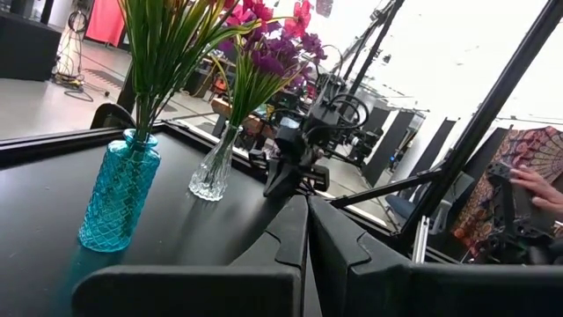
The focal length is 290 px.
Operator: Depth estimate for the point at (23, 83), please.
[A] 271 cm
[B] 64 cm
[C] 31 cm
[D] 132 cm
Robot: A
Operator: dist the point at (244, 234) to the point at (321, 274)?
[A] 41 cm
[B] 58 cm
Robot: A
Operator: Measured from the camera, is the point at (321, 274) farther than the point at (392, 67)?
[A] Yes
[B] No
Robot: B
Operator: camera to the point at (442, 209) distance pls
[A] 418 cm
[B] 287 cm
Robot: B
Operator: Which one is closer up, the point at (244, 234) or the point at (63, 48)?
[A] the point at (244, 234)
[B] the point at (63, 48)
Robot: A
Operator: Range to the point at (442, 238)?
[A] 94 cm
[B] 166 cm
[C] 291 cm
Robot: C
